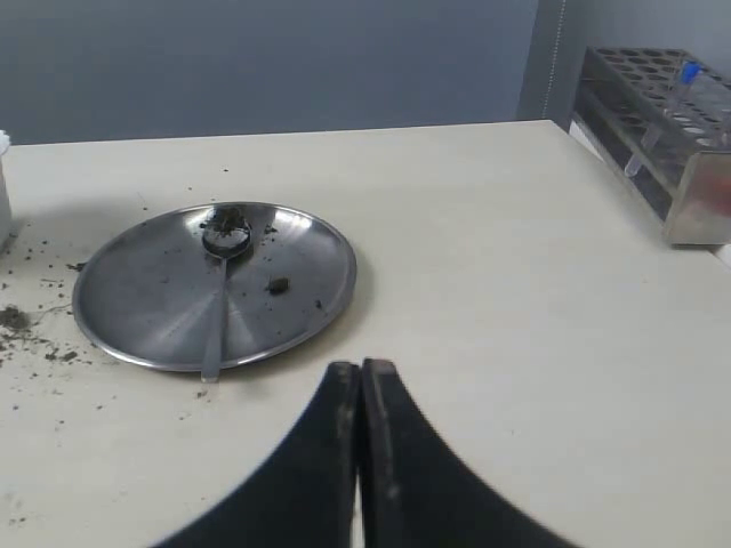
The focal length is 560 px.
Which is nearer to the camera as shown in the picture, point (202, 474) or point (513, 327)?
point (202, 474)

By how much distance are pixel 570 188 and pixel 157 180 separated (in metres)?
0.423

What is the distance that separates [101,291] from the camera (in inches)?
16.22

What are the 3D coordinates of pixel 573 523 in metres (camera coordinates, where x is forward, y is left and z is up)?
(0.286, -0.106, -0.137)

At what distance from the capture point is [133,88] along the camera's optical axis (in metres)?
0.845

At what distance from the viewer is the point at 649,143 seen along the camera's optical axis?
51.1cm

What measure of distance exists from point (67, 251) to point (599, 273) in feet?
1.437

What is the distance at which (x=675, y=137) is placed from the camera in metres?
0.468

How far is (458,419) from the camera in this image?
338 mm

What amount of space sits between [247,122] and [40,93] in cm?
29.4

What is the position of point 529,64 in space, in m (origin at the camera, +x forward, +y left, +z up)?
(0.963, -0.281, 0.318)

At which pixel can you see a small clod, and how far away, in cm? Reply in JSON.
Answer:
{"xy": [276, 287], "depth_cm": 42.7}

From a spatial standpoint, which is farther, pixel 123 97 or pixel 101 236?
pixel 123 97

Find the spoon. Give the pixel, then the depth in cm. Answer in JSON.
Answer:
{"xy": [219, 289], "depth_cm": 42.4}

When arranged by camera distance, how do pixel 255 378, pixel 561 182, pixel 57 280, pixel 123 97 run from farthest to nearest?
pixel 123 97, pixel 561 182, pixel 57 280, pixel 255 378

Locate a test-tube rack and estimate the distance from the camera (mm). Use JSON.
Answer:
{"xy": [668, 127], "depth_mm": 479}

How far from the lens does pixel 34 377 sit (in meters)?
0.361

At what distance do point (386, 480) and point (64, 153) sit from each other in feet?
2.182

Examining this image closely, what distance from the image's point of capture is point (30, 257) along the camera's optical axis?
468 millimetres

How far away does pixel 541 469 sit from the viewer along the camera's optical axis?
0.311 meters
